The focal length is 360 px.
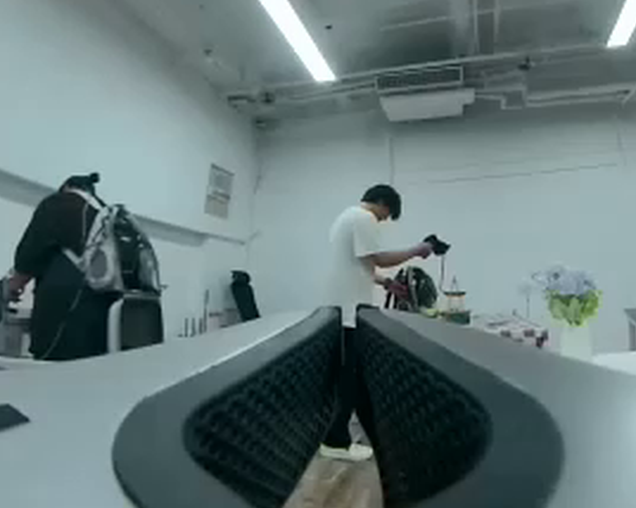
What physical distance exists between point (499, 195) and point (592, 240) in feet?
3.38

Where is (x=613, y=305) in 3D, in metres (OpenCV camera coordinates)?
(2.756, 0.689, 2.926)

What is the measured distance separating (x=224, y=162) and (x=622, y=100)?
422.9 cm

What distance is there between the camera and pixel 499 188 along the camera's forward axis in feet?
11.01

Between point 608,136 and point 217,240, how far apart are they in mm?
4304

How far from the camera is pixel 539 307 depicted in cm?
320.4

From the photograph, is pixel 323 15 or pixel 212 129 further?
pixel 212 129

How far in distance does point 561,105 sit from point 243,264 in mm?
4021

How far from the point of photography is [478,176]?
3.44 meters

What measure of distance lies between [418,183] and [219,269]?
232.9 centimetres

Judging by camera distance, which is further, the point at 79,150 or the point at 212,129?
the point at 212,129

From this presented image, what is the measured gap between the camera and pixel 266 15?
266.2 cm

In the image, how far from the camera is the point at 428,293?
2.52m

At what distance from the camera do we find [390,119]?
3594mm

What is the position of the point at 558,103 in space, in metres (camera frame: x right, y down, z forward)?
(2.340, -1.308, 2.779)

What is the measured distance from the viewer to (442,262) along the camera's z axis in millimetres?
3512

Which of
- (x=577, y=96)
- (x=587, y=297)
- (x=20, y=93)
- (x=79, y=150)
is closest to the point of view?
(x=587, y=297)

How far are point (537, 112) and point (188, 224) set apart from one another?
3776mm

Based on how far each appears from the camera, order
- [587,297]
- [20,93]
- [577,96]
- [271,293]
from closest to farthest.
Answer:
1. [587,297]
2. [20,93]
3. [577,96]
4. [271,293]

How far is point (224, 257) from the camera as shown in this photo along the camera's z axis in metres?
4.03

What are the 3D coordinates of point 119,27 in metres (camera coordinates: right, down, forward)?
(-1.705, -1.716, 2.353)

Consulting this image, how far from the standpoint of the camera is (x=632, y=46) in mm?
2542

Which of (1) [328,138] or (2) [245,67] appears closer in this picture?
(2) [245,67]
